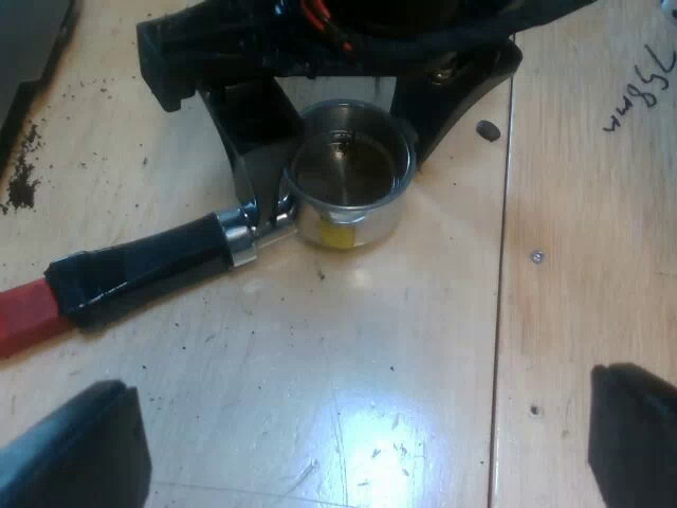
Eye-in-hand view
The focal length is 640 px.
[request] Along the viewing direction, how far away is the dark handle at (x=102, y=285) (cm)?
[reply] 26 cm
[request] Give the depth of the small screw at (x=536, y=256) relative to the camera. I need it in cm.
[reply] 30 cm
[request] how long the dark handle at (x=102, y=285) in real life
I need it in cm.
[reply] 7 cm
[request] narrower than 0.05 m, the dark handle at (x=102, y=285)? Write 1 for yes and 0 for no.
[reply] 1
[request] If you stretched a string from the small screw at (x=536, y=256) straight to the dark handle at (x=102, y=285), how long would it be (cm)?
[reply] 19 cm
